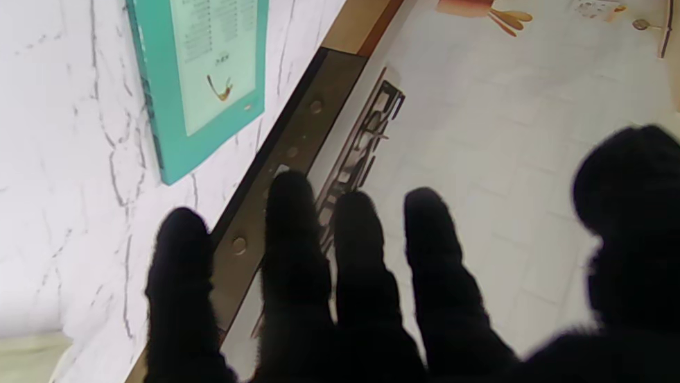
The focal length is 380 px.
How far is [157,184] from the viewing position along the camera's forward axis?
0.321 m

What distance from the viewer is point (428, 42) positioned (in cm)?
77.9

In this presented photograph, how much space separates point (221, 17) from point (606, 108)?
709mm

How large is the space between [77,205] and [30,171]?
0.046 m

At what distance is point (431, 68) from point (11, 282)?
2.351 ft

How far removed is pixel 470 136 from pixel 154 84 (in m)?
0.557

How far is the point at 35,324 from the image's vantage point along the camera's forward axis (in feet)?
0.793

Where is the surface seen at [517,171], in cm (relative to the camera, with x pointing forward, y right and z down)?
(65.4, 30.0, -3.4)

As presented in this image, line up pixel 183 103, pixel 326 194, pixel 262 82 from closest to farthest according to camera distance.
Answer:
pixel 183 103 → pixel 262 82 → pixel 326 194

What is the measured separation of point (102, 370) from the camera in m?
0.341

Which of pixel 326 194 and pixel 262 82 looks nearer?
pixel 262 82

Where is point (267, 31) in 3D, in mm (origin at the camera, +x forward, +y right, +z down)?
(402, -78, -169)

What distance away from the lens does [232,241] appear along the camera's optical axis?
0.558m

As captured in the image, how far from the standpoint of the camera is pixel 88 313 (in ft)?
0.956

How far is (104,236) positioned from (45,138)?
0.101 metres

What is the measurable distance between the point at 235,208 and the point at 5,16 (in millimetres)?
433

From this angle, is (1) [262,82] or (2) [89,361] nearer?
(2) [89,361]

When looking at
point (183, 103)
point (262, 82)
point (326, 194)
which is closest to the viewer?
point (183, 103)

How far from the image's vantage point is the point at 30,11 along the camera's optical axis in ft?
0.565

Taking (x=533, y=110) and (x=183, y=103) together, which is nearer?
(x=183, y=103)

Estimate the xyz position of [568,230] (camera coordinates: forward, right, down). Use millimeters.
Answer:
(610, 361, 63)

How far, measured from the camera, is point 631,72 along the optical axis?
0.749 m

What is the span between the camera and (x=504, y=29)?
31.46 inches
